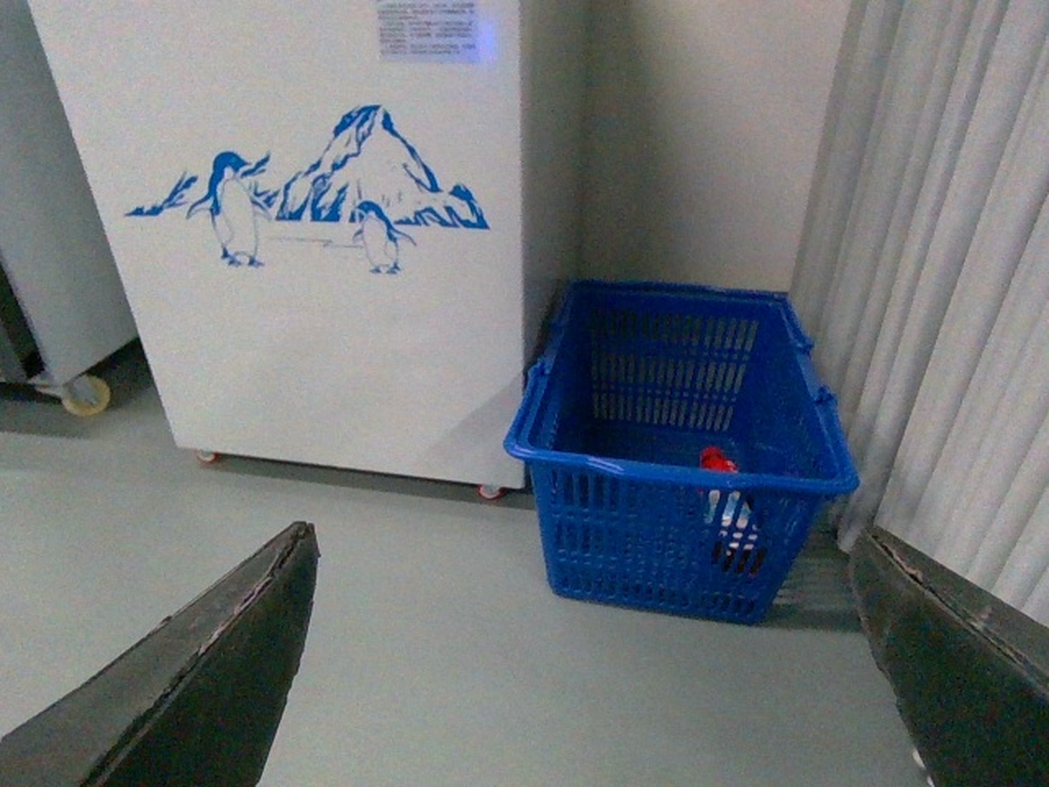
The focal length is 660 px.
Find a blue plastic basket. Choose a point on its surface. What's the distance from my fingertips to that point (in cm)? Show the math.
Where the fingertips would meet: at (576, 548), depth ≈ 10.0 cm
Blue plastic basket: at (681, 451), depth ≈ 103.2 cm
Forward = object depth − fingertip depth = 103.2 − 10.0 = 93.2 cm
Right of the fingertips ≈ 23.9 cm
Down from the fingertips ≈ 5.7 cm
Total distance = √(forward² + right² + down²) = √(93.2² + 23.9² + 5.7²) = 96.4 cm
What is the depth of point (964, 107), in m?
0.572
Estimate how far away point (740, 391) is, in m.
1.014
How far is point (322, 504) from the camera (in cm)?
92.9
